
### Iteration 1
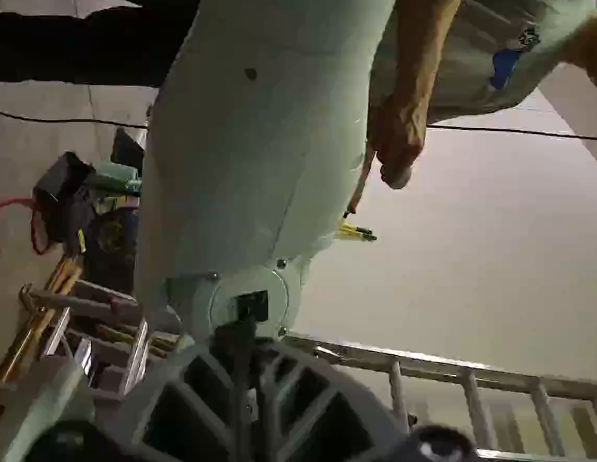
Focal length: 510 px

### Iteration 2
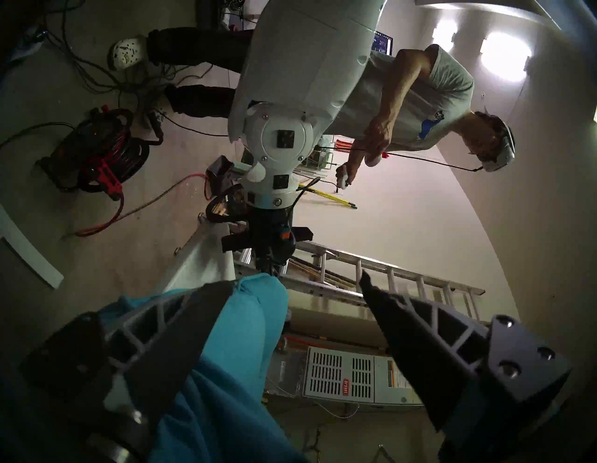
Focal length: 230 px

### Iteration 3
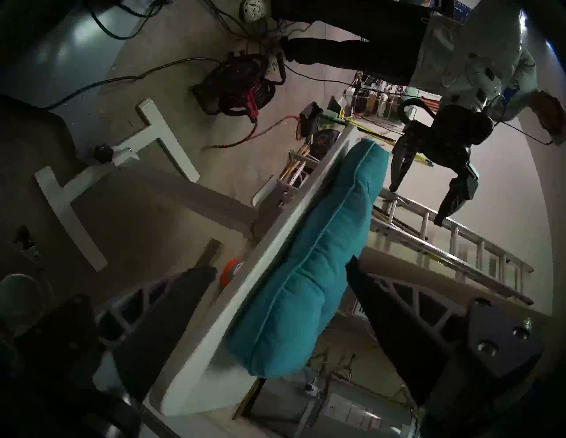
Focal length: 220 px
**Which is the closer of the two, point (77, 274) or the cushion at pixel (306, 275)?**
The cushion at pixel (306, 275).

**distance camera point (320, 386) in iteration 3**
Roughly 5.0 feet.

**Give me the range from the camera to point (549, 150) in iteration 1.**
Roughly 12.1 feet.

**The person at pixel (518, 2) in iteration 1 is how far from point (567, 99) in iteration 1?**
Roughly 11.7 feet.

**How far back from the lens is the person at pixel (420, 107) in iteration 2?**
Roughly 2.9 feet.

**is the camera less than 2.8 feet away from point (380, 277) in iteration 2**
No.

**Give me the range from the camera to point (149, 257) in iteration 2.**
Roughly 4.1 feet.

